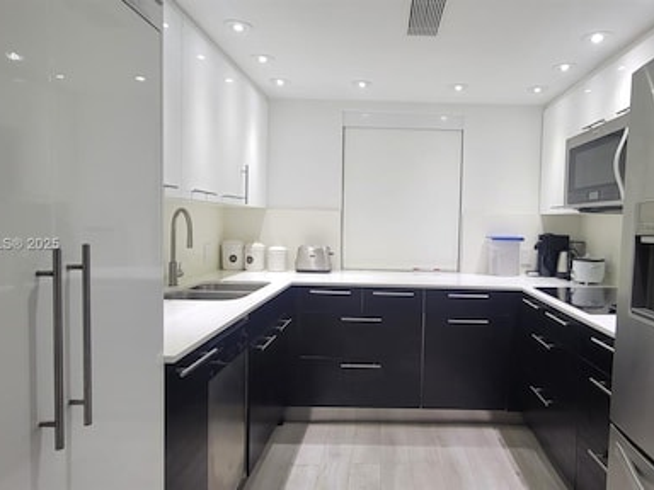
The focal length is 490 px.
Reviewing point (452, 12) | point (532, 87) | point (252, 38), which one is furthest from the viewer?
point (532, 87)

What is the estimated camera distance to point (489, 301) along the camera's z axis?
3.00m

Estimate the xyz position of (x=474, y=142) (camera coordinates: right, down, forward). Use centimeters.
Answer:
(113, -79, 363)

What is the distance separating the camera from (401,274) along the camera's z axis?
356 cm

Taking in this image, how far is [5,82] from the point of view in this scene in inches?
30.6

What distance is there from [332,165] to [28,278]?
3021mm

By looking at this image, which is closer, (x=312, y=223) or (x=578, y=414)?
(x=578, y=414)

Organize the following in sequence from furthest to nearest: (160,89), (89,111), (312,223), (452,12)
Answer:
(312,223) → (452,12) → (160,89) → (89,111)

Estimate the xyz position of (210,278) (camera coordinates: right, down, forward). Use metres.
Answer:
(-0.72, 0.21, 3.22)

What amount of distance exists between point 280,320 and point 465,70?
1.83 meters

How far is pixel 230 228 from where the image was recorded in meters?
3.79

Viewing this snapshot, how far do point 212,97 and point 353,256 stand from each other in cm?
169

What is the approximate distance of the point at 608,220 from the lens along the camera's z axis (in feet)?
9.74

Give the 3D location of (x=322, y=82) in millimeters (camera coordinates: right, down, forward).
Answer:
(-15, -1070, 3240)

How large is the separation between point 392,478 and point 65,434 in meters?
1.93

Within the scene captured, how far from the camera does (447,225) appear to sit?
146 inches

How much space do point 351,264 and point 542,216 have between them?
151cm

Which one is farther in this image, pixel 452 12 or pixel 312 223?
pixel 312 223

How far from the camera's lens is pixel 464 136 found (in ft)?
11.9

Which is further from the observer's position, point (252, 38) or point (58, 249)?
point (252, 38)

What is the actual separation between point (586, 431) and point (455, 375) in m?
1.09

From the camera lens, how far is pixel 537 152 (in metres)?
3.54

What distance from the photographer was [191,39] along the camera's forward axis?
2277 mm
